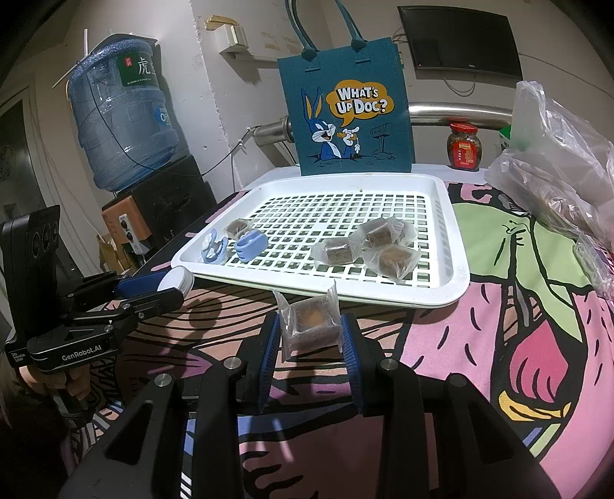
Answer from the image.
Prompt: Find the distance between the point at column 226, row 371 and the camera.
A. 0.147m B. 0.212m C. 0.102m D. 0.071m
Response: D

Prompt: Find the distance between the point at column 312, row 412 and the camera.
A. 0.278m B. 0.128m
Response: B

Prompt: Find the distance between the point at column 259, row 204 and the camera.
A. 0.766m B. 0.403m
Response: B

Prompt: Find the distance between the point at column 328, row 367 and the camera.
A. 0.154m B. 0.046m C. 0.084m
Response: A

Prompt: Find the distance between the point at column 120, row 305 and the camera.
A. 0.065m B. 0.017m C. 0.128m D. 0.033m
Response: C

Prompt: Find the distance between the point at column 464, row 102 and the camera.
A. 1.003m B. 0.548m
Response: A

